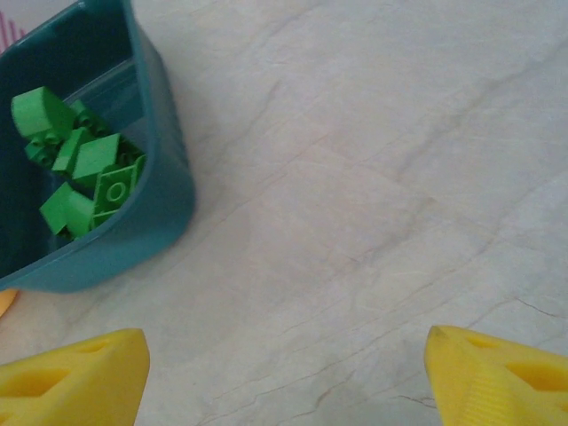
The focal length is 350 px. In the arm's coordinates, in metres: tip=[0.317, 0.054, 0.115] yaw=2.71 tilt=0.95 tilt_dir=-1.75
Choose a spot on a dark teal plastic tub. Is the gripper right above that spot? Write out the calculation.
Dark teal plastic tub: at (91, 53)
Spot straight below the gripper: (350, 362)
Error right in the picture ≈ -0.213 m
Error up in the picture ≈ 0.273 m
Picture right, in the arm's axes = (cos(yaw), sin(yaw)) = (cos(2.71), sin(2.71)) = (-0.908, 0.418)
Picture up, in the arm's axes = (-sin(yaw), cos(yaw)) = (-0.418, -0.908)
Move = error right × picture right + error up × picture up = -0.213 × (-0.908, 0.418) + 0.273 × (-0.418, -0.908) = (0.079, -0.337) m
Target = tip + move = (0.317, 0.054) + (0.079, -0.337) = (0.396, -0.283) m
Distance to move = √(0.079² + (-0.337)²) = 0.346 m
Lined up (within 0.02 m)? 0.346 ≥ 0.02, so no
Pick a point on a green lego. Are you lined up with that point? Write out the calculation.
Green lego: at (44, 120)
Spot straight below the gripper: (350, 362)
Error right in the picture ≈ -0.209 m
Error up in the picture ≈ 0.174 m
Picture right, in the arm's axes = (cos(yaw), sin(yaw)) = (cos(2.71), sin(2.71)) = (-0.908, 0.418)
Picture up, in the arm's axes = (-sin(yaw), cos(yaw)) = (-0.418, -0.908)
Move = error right × picture right + error up × picture up = -0.209 × (-0.908, 0.418) + 0.174 × (-0.418, -0.908) = (0.117, -0.245) m
Target = tip + move = (0.317, 0.054) + (0.117, -0.245) = (0.434, -0.191) m
Distance to move = √(0.117² + (-0.245)²) = 0.272 m
Lined up (within 0.02 m)? 0.272 ≥ 0.02, so no
